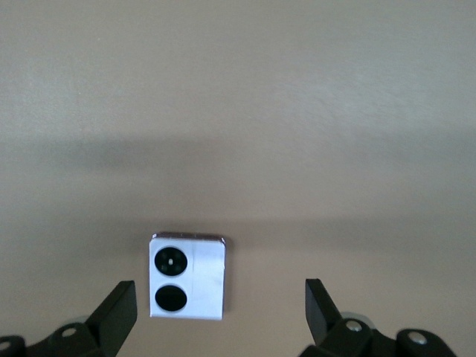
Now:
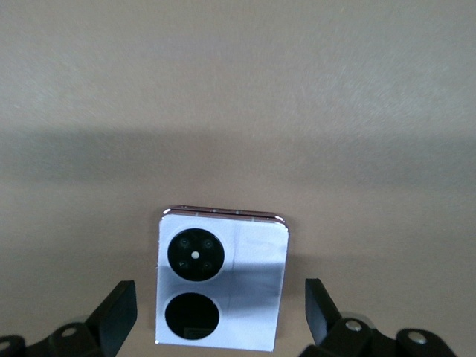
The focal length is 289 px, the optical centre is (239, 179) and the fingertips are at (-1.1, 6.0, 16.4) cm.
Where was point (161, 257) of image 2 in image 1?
[151, 263]
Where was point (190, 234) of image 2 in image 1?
[167, 250]
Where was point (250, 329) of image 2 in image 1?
[206, 306]
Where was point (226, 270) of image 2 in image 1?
[189, 271]
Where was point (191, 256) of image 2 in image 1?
[168, 262]
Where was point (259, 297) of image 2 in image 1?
[210, 286]
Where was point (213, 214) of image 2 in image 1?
[180, 238]
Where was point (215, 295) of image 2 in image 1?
[184, 285]
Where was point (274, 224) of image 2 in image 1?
[216, 243]
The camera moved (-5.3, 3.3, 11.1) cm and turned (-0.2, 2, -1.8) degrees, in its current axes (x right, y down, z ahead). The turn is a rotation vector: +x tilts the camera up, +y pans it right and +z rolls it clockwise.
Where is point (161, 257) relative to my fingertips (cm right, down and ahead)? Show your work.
Same point in image 1: (151, 263)
Lens distortion: small
Without the rotation = (151, 263) rotated by (0.2, -2, 1.8) degrees = (137, 260)
Shift in x = 137 − 161 = -24 px
Pixels from centre = 137 − 239 = -102 px
Depth = (focal length × move right − pixels from centre × move ahead) ÷ shift = (289 × (-5.3) − (-102) × 11.1) ÷ (-24) = (-1531.7 − (-1132.2)) ÷ (-24) = -399.5 ÷ (-24) = 16.6 cm
Right of the camera = (x − centre x) × depth ÷ focal length = (161 − 239) × 16.6 ÷ 289 = -4.5 cm
Down from the camera = (y − centre y) × depth ÷ focal length = (257 − 179) × 16.6 ÷ 289 = 4.5 cm
From the fingertips = (right, down, depth) − fingertips = (-4.5, 4.5, 16.6) − (-1.1, 6.0, 16.4) = (-3.4, -1.5, 0.2) cm
Is that point where the fingertips would close? maybe
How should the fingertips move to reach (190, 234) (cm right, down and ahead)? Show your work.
Same point in image 1: (167, 250)
Lens distortion: small
Without the rotation = (167, 250) rotated by (0.2, -2, 1.8) degrees = (154, 247)
Shift in x = 154 − 190 = -36 px
Pixels from centre = 154 − 239 = -85 px
Depth = (focal length × move right − pixels from centre × move ahead) ÷ shift = (289 × (-5.3) − (-85) × 11.1) ÷ (-36) = (-1531.7 − (-943.5)) ÷ (-36) = -588.2 ÷ (-36) = 16.3 cm
Right of the camera = (x − centre x) × depth ÷ focal length = (190 − 239) × 16.3 ÷ 289 = -2.8 cm
Down from the camera = (y − centre y) × depth ÷ focal length = (234 − 179) × 16.3 ÷ 289 = 3.1 cm
From the fingertips = (right, down, depth) − fingertips = (-2.8, 3.1, 16.3) − (-1.1, 6.0, 16.4) = (-1.7, -2.9, -0.1) cm
Is that point where the fingertips would close? no
